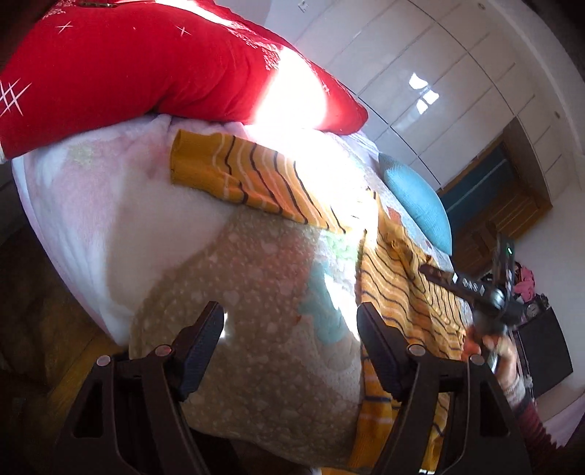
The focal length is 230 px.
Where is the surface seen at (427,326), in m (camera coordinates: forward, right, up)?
(0.322, 0.240, -0.143)

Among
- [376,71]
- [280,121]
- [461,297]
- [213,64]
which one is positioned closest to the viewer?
[213,64]

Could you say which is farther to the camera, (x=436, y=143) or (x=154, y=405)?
(x=436, y=143)

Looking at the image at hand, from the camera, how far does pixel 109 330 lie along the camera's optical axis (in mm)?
98

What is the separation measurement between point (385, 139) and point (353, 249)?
81.92 inches

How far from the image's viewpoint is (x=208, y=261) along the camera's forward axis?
169mm

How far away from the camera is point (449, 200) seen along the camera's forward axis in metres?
2.73

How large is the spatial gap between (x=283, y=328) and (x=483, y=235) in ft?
11.20

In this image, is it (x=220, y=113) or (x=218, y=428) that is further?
(x=220, y=113)

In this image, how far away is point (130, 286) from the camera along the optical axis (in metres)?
0.12

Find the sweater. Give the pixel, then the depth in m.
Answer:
[402,292], 0.331 m

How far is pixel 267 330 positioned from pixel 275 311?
20mm

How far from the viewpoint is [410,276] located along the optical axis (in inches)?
15.43

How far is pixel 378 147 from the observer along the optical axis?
1.99 metres

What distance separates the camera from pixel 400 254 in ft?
1.33

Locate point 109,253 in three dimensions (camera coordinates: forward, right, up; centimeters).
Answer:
(11.8, -12.5, -0.6)

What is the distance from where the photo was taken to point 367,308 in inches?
4.06

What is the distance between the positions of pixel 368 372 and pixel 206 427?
0.16 meters
